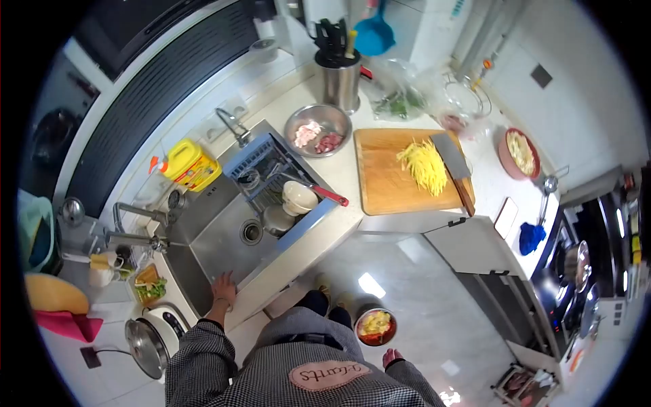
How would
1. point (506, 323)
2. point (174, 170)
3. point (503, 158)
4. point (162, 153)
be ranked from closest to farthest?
1. point (174, 170)
2. point (162, 153)
3. point (503, 158)
4. point (506, 323)

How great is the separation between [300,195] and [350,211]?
0.583 ft

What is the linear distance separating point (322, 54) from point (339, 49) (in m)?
0.065

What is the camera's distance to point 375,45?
1.882ft

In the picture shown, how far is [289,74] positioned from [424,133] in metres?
0.562

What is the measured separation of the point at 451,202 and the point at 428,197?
8.5 cm

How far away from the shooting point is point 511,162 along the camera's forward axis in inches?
25.33

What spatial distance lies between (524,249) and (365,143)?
2.456 feet

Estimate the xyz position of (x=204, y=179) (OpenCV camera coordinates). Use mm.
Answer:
(-450, -120, 601)

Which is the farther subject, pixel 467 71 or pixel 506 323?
pixel 506 323

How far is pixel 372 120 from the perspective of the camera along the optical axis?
2.246ft

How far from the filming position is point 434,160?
0.597 m

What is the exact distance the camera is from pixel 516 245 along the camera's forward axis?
0.586 m

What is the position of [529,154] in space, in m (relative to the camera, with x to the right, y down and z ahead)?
(0.785, -0.244, 0.546)

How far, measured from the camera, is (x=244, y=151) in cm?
67.4

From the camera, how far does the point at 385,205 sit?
1.944ft

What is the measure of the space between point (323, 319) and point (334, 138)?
0.636 meters

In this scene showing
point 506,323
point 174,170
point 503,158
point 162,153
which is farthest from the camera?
point 506,323

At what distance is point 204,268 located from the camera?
80.1cm

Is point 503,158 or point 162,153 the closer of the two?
point 162,153

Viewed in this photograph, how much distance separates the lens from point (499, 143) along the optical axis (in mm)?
669

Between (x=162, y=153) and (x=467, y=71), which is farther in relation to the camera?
(x=467, y=71)

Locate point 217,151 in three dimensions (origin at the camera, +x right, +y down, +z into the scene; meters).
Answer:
(-0.454, -0.240, 0.677)
